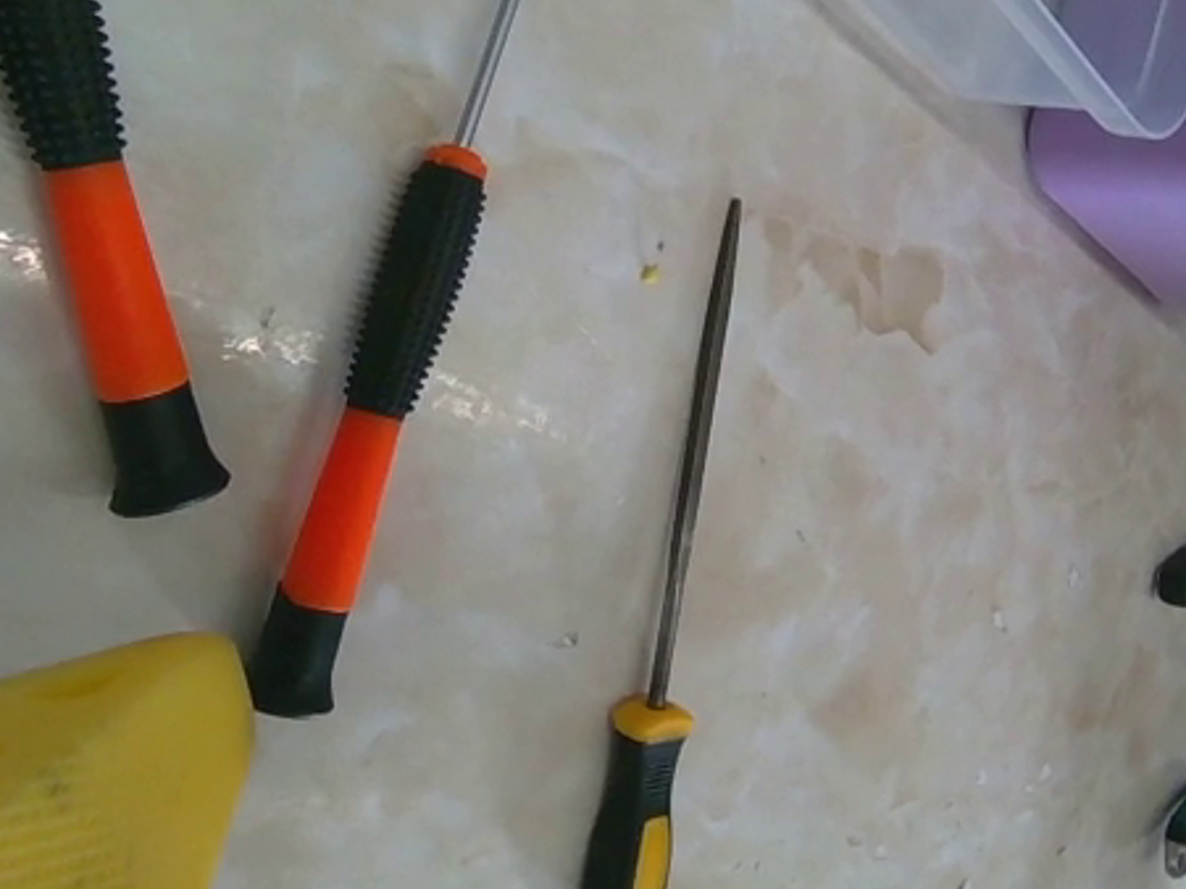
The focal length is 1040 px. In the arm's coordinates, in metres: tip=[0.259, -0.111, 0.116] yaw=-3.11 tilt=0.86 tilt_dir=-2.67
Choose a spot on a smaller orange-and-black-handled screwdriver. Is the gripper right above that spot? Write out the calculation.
Smaller orange-and-black-handled screwdriver: at (379, 390)
Where the gripper would land: (259, 476)
Offset right in the image ≈ 0.015 m
Offset up in the image ≈ 0.014 m
Image right, in the arm's axes = (cos(yaw), sin(yaw)) = (cos(-3.11), sin(-3.11)) = (-1.000, -0.032)
Image up, in the arm's axes = (-sin(yaw), cos(yaw)) = (0.032, -1.000)
Move = offset right * image right + offset up * image up = 0.015 * (-1.000, -0.032) + 0.014 * (0.032, -1.000) = (-0.015, -0.014) m
New position = tip + move = (0.259, -0.111) + (-0.015, -0.014) = (0.244, -0.125) m
Length of the move = sqrt((-0.015)^2 + (-0.014)^2) = 0.021 m
Lined up (within 0.02 m)? 0.021 >= 0.02, so no
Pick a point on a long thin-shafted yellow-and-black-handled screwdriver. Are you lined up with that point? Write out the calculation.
Long thin-shafted yellow-and-black-handled screwdriver: at (679, 545)
Where the gripper would land: (259, 476)
Offset right in the image ≈ 0.089 m
Offset up in the image ≈ -0.033 m
Image right, in the arm's axes = (cos(yaw), sin(yaw)) = (cos(-3.11), sin(-3.11)) = (-1.000, -0.032)
Image up, in the arm's axes = (-sin(yaw), cos(yaw)) = (0.032, -1.000)
Move = offset right * image right + offset up * image up = 0.089 * (-1.000, -0.032) + (-0.033) * (0.032, -1.000) = (-0.090, 0.030) m
New position = tip + move = (0.259, -0.111) + (-0.090, 0.030) = (0.169, -0.081) m
Length of the move = sqrt((-0.090)^2 + 0.030^2) = 0.095 m
Lined up (within 0.02 m)? 0.095 >= 0.02, so no
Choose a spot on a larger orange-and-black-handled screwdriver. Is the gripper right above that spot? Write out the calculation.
Larger orange-and-black-handled screwdriver: at (77, 124)
Where the gripper would land: (259, 476)
Offset right in the image ≈ -0.025 m
Offset up in the image ≈ 0.054 m
Image right, in the arm's axes = (cos(yaw), sin(yaw)) = (cos(-3.11), sin(-3.11)) = (-1.000, -0.032)
Image up, in the arm's axes = (-sin(yaw), cos(yaw)) = (0.032, -1.000)
Move = offset right * image right + offset up * image up = -0.025 * (-1.000, -0.032) + 0.054 * (0.032, -1.000) = (0.027, -0.053) m
New position = tip + move = (0.259, -0.111) + (0.027, -0.053) = (0.286, -0.164) m
Length of the move = sqrt(0.027^2 + (-0.053)^2) = 0.059 m
Lined up (within 0.02 m)? 0.059 >= 0.02, so no
